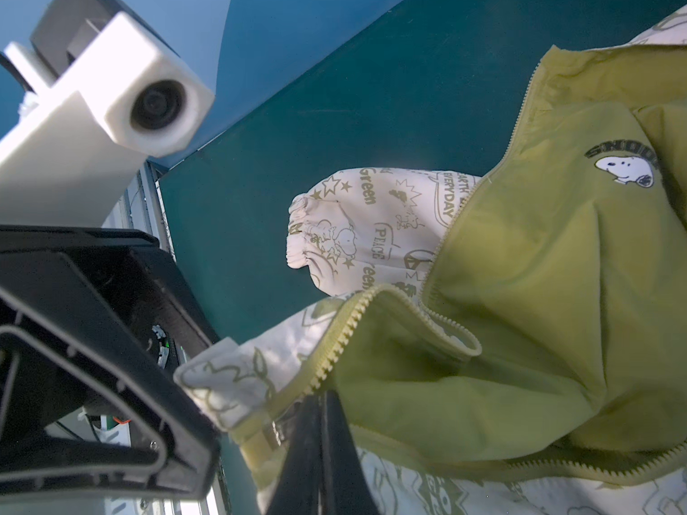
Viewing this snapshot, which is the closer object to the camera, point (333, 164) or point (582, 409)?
point (582, 409)

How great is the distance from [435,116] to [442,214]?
15.1cm

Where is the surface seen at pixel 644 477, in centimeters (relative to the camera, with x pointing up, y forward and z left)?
(-12.7, 21.7, -18.4)

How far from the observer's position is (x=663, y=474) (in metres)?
0.214

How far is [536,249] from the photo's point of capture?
0.784 feet

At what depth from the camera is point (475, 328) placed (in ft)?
0.847

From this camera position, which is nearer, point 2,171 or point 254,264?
point 2,171

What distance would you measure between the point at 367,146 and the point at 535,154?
0.580ft

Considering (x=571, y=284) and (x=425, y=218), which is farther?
(x=425, y=218)

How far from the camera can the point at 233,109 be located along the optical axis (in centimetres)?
49.6

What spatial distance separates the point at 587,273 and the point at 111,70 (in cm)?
27.5

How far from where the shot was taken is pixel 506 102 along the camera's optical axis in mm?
351

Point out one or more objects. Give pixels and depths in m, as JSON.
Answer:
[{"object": "cream sleeve", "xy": [347, 230], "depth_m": 0.323}]

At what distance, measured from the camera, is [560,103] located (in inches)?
12.36

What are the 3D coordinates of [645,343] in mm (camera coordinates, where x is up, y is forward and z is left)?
(-50, 215, -188)

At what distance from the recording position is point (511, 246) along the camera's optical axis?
247 mm

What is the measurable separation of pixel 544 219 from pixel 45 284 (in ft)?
0.941

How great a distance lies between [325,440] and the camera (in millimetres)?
75
